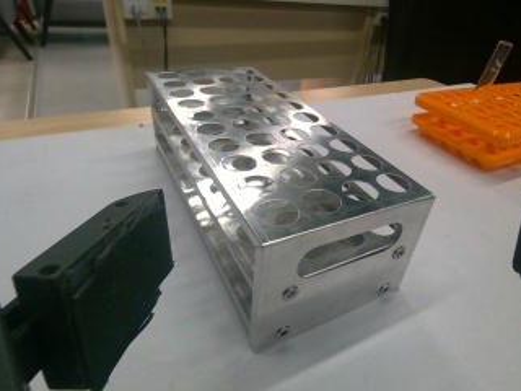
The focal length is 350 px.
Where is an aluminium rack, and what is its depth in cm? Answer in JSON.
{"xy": [285, 171], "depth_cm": 19.1}
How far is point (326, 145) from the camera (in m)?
0.223
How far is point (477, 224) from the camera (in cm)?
29.7
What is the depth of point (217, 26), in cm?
149.9
